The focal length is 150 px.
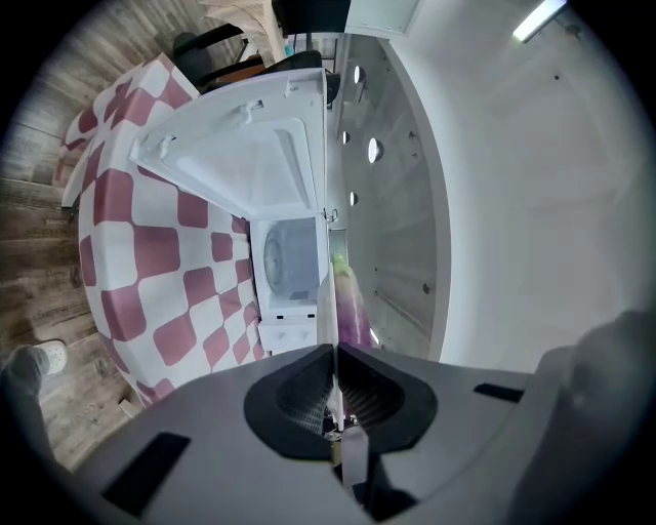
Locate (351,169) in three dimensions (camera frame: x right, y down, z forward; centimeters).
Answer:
(75.8, -339.8, 501.0)

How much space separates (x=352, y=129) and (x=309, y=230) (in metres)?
6.265

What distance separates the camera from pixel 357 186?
5.104 meters

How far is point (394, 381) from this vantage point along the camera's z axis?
57 mm

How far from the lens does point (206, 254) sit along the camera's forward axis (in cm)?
27.3

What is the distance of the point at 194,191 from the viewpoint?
211 mm

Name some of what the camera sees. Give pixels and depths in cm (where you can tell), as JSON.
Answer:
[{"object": "white microwave", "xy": [287, 256], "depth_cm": 70.9}, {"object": "purple eggplant", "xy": [353, 303]}]

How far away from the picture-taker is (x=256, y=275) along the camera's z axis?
46.2cm

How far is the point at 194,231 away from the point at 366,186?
5.654 metres

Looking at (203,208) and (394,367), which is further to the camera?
(203,208)

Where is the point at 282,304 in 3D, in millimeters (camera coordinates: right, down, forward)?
(-160, 133, 499)

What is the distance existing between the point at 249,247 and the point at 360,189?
5.486m

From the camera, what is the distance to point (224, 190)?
0.781 ft

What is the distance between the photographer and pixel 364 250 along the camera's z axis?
5.539m

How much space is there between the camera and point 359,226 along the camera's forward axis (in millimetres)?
5393

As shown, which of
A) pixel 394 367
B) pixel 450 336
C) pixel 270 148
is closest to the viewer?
pixel 394 367

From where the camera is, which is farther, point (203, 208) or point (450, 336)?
point (450, 336)

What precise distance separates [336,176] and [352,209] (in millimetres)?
1457
